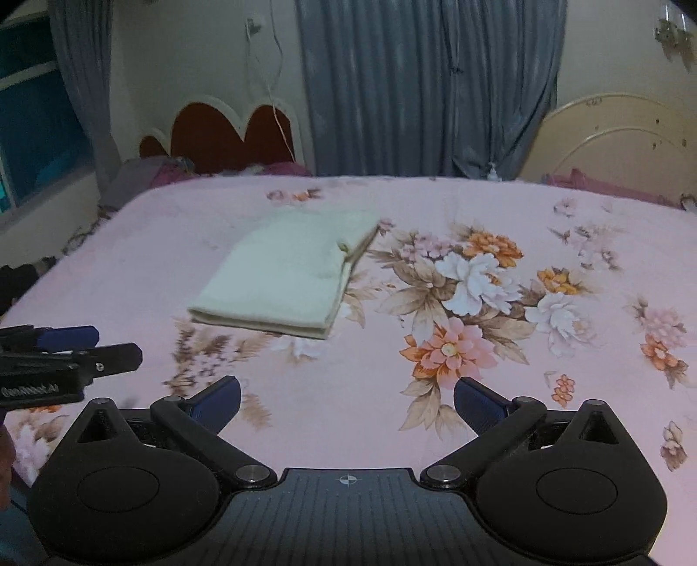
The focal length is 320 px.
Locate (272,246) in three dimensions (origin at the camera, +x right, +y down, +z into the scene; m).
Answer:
(-0.109, -0.077, 0.449)

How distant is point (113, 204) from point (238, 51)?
1.215 m

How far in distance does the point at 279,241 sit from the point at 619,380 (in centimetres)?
45.3

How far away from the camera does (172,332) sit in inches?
13.12

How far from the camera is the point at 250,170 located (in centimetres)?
171.8

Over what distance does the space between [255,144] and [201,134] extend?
0.413 meters

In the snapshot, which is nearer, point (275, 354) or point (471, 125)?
point (275, 354)

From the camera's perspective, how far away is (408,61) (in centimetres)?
125.8

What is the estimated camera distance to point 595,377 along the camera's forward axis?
228 millimetres

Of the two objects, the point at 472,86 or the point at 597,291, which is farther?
the point at 472,86

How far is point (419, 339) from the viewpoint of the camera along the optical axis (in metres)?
0.294

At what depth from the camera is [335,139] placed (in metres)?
1.600

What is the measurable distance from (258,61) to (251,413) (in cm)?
195.2

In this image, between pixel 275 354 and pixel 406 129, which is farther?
pixel 406 129

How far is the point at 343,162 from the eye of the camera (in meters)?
1.677

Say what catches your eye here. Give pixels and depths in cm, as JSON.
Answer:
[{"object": "bed", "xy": [566, 209], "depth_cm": 51.3}]

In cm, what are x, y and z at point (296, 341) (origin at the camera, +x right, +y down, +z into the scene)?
(-5.1, 3.9, 30.7)

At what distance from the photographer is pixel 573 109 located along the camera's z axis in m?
1.161
